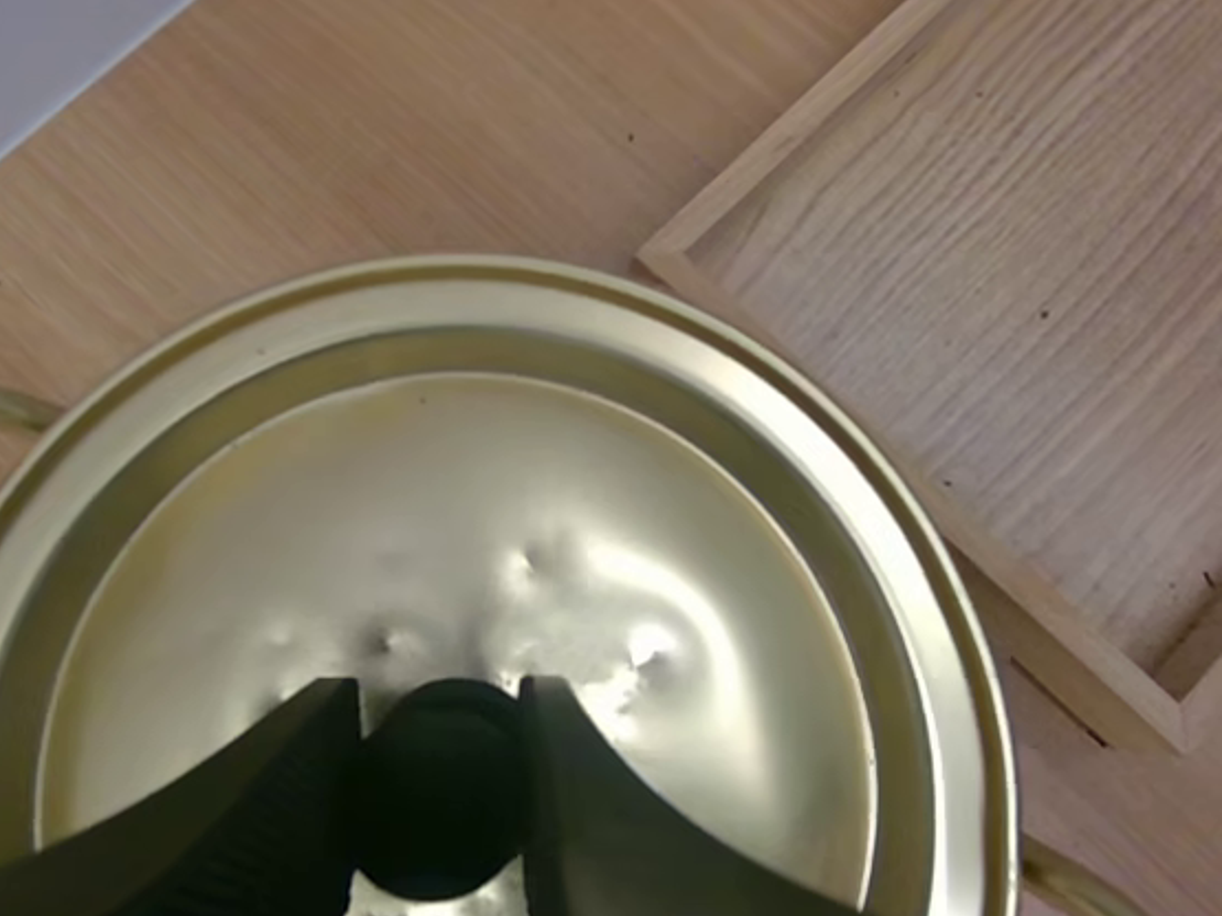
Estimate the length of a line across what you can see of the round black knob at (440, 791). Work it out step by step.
Actual size ≈ 2.9 cm
Edges: (440, 681), (440, 899)
Size in pixels = 899 - 681 = 218 px
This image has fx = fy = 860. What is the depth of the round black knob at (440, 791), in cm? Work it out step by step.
Depth = focal length * actual size / size in pixels = 860 * 2.9 / 218 = 11.4 cm
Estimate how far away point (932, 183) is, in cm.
21.7
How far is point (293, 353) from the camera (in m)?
0.14
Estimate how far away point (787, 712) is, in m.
0.14
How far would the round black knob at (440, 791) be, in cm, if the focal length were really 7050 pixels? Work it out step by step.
Depth = focal length * actual size / size in pixels = 7050 * 2.9 / 218 = 93.8 cm
